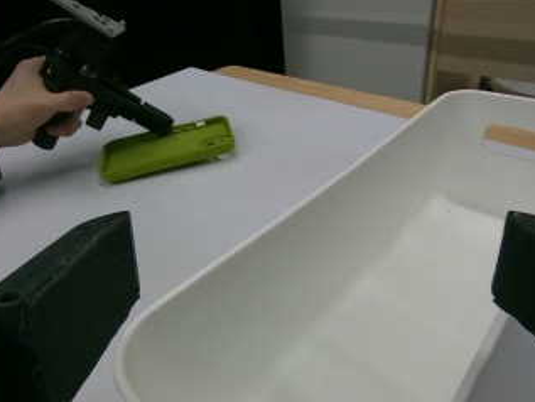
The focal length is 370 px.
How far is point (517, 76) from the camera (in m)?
1.28
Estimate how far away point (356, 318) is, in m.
0.23
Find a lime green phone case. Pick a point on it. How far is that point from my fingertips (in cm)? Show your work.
Where the fingertips would meet: pixel (310, 220), depth: about 11.2 cm
Lime green phone case: pixel (140, 154), depth: about 41.6 cm
Forward = object depth - fingertip depth = 41.6 - 11.2 = 30.4 cm
Right of the fingertips: about -16.8 cm
Down from the fingertips: about -5.7 cm
Total distance = sqrt(forward^2 + right^2 + down^2) = sqrt(30.4^2 + (-16.8)^2 + (-5.7)^2) = 35.2 cm
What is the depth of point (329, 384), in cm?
19.5
